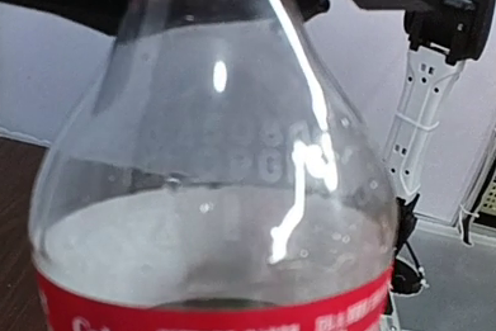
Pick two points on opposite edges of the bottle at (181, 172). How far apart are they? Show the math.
Physical size ≈ 5.5 cm
Opposite edges: (39, 172), (385, 172)
Size in the image = 385 − 39 = 346 px
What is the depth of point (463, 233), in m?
0.735
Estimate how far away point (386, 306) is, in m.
0.545
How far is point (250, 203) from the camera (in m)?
0.052
